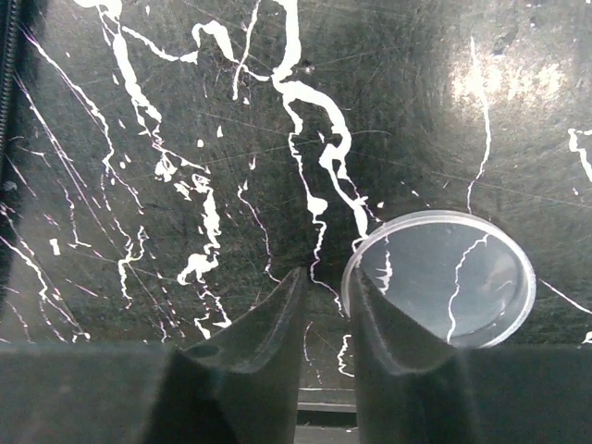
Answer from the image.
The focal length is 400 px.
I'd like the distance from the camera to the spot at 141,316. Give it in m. It's 0.189 metres away.
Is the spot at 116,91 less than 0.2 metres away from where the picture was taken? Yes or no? Yes.
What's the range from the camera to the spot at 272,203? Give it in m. Somewhere near 0.140 metres.
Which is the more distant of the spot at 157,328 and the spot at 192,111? It would be the spot at 157,328.
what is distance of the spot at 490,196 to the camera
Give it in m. The spot at 490,196 sits about 0.121 metres away.
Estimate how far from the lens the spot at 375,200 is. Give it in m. That's 0.131 metres.
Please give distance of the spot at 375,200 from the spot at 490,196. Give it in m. The distance is about 0.037 metres.
